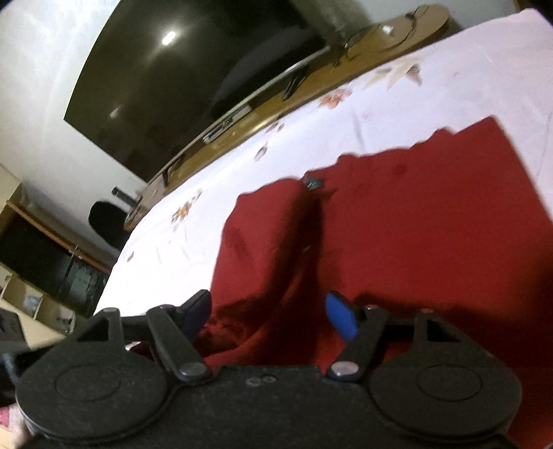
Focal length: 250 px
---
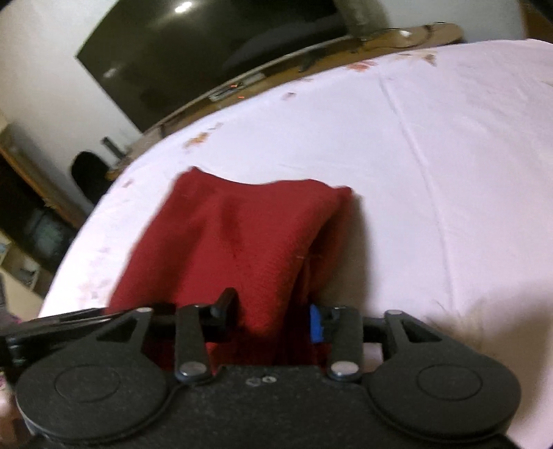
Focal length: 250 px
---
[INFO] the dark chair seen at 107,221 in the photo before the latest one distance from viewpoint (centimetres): 201.9
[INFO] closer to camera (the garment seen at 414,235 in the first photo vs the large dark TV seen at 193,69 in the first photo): garment
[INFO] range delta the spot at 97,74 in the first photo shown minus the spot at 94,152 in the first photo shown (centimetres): -72.0
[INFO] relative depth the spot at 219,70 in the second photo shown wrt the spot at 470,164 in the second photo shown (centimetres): 69.9
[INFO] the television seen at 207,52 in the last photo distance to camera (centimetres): 81.4
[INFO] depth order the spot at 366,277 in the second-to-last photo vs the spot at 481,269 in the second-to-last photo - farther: spot at 366,277 in the second-to-last photo
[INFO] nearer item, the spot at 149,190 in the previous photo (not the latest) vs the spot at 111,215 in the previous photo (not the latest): spot at 149,190 in the previous photo (not the latest)
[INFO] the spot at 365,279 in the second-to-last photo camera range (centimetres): 17.0
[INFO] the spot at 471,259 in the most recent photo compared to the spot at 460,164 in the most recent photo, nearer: spot at 471,259 in the most recent photo
